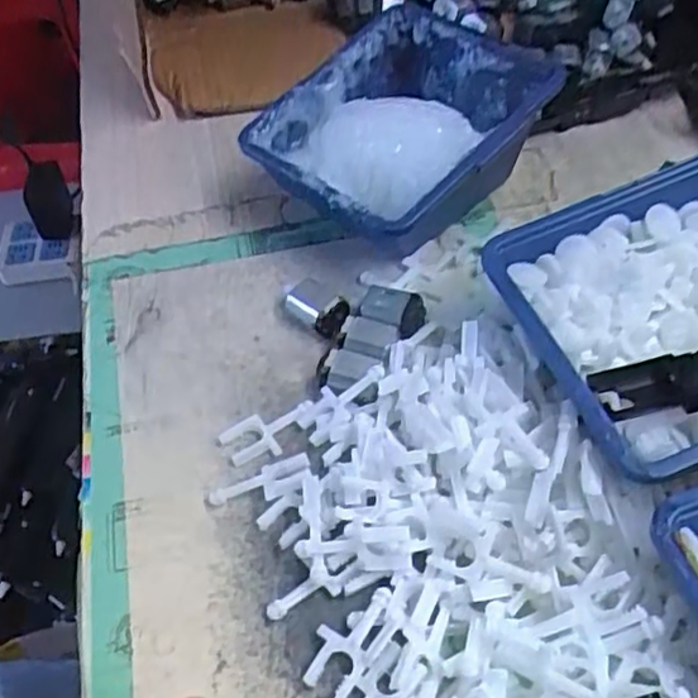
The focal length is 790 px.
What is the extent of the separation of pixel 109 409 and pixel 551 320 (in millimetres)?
190

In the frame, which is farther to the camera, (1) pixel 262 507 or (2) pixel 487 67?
(2) pixel 487 67

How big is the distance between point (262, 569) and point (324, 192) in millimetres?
175

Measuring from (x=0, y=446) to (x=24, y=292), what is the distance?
365 mm

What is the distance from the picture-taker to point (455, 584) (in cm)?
26.8

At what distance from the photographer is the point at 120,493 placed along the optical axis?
0.31 meters

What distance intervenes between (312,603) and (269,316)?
0.14 m

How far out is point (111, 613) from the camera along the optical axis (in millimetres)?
285

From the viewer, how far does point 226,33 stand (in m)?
0.56

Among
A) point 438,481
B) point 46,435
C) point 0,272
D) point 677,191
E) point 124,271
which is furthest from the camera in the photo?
point 0,272

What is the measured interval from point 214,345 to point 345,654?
0.16 metres

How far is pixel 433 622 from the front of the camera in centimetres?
26.5

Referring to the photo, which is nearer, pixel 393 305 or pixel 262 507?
pixel 262 507

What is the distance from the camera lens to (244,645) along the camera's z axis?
0.27 m

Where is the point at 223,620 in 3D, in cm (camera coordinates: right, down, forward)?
(-4.5, 9.8, 27.7)

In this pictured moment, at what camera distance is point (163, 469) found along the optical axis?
318mm

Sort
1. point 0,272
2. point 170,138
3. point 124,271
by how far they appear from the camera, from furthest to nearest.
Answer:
point 0,272 → point 170,138 → point 124,271

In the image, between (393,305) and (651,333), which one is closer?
(651,333)

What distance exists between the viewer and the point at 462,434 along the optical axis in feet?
0.95

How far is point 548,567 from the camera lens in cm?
26.1

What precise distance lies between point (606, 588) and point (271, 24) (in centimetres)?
48.1

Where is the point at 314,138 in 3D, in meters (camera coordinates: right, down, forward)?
(-0.018, -0.109, 0.416)

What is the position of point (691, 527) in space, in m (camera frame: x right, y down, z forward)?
(0.106, 0.056, 0.248)
